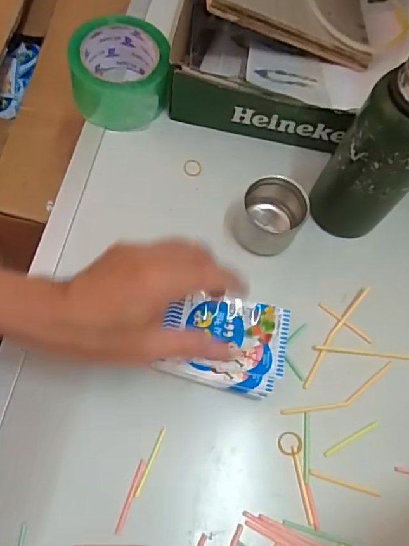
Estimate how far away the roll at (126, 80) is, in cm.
50.3
